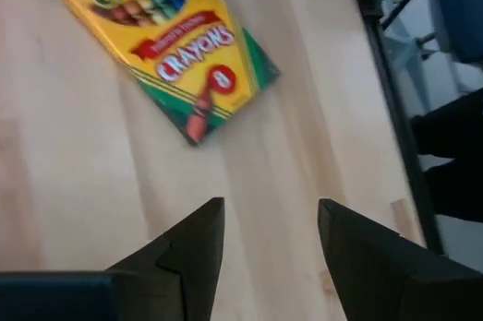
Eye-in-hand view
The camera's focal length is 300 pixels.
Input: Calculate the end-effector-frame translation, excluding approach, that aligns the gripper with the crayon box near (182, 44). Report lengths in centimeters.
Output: left by 4.4, up by 5.8
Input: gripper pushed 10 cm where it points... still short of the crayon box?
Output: Nope
